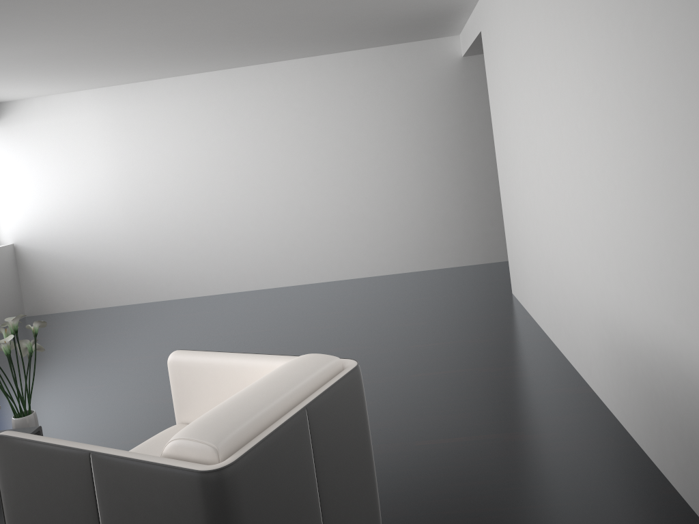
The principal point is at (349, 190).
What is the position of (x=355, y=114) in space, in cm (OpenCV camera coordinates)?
(7, -82, 660)

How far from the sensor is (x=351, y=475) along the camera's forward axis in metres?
1.88

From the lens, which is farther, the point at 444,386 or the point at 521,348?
the point at 521,348

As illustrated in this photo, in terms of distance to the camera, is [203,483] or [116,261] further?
[116,261]

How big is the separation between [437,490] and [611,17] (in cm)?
193

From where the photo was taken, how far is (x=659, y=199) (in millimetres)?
1999

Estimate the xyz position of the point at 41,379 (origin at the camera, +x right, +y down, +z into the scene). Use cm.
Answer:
(-231, 142, 451)

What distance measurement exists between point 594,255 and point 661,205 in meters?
0.82

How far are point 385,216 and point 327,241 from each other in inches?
27.5

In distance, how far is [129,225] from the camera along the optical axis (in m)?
6.87

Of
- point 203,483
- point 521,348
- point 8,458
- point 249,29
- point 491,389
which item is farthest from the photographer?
point 249,29

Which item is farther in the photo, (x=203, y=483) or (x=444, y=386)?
(x=444, y=386)

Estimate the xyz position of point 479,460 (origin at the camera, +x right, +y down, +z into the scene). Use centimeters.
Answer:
(55, 115, 255)

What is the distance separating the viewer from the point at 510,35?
3.97 meters

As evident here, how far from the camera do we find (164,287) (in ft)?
22.6

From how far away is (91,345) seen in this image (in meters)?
5.32

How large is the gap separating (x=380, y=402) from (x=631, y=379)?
4.33 ft

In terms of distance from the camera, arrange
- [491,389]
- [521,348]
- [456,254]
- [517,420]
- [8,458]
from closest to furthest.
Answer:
[8,458], [517,420], [491,389], [521,348], [456,254]

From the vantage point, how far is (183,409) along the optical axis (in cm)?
241

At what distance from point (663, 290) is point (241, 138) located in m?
5.26

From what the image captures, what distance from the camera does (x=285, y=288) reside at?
6698 mm

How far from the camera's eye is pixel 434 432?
2.85m

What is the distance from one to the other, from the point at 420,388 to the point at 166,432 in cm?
156
